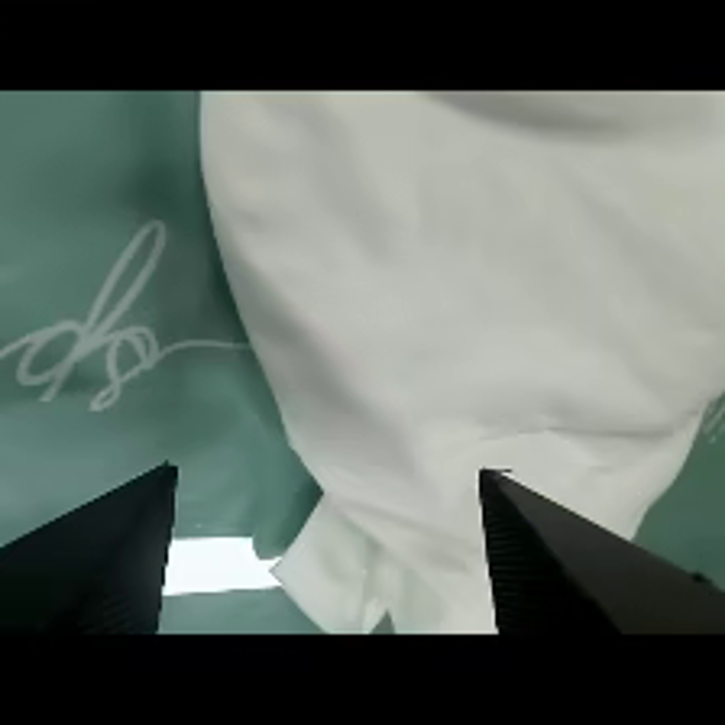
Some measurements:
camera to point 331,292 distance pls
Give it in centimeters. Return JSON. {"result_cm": 21.1}
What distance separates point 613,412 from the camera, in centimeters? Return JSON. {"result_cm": 29.1}
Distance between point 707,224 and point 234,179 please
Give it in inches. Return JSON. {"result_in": 7.4}
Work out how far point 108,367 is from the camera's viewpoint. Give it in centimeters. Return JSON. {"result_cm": 18.5}
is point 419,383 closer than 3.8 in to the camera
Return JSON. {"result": false}
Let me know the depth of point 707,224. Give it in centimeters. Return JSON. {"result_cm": 28.5}
